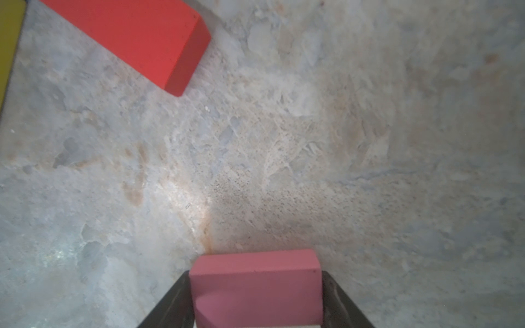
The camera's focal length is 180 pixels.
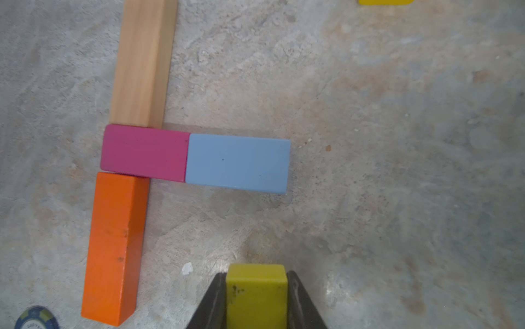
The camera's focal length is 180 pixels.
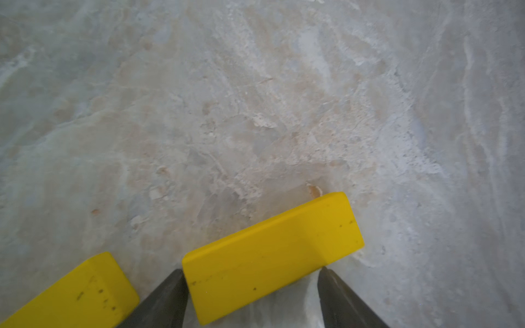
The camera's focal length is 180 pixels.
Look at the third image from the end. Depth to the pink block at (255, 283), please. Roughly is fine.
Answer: 8 centimetres.
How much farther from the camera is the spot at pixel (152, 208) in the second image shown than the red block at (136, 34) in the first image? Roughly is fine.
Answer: 6 centimetres.
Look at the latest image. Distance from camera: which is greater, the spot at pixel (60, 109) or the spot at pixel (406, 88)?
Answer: The spot at pixel (406, 88).
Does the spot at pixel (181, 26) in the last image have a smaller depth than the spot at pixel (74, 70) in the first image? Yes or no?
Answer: No.
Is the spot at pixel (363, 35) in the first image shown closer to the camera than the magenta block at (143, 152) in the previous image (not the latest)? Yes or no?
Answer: Yes.
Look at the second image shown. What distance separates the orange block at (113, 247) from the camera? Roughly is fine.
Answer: 12 centimetres.
